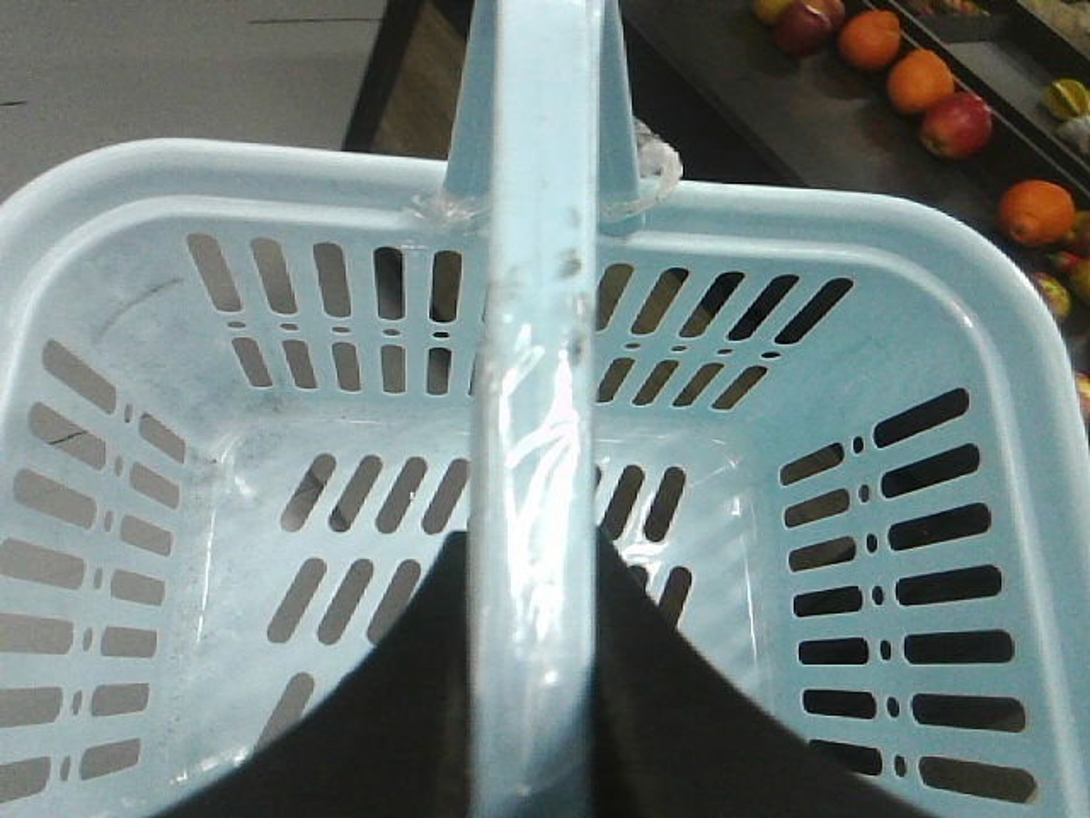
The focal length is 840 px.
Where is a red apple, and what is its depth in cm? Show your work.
Position in the image: (956, 128)
Opposite edges: (935, 103), (980, 149)
Apparent size = √((980 - 935)² + (149 - 103)²) = 64 px
Actual size ≈ 9.7 cm
Depth = focal length · actual size / apparent size = 840 · 9.7 / 64 = 127.3 cm
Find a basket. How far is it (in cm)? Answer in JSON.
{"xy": [842, 484], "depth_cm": 28.4}
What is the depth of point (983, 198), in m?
1.268
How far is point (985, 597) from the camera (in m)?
0.225
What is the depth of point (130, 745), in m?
0.273
